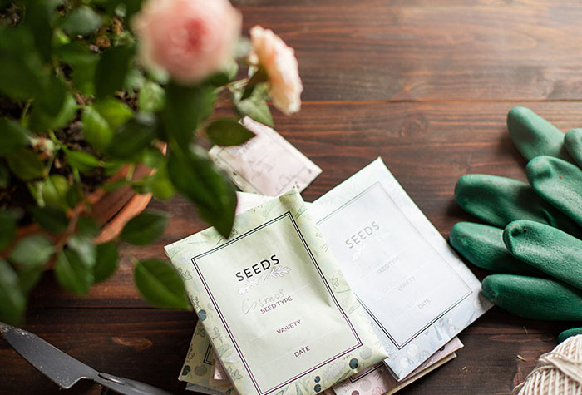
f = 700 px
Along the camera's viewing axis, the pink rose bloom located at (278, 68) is 280 mm out.
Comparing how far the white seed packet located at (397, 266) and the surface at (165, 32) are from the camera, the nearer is the surface at (165, 32).
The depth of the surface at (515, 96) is 504 mm.
